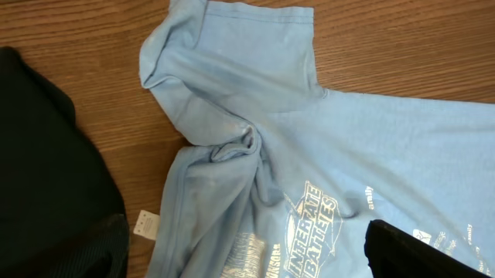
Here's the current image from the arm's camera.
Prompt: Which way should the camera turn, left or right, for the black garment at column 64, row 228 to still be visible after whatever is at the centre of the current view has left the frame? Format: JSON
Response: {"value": "left"}

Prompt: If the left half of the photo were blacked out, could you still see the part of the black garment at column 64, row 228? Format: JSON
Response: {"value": "no"}

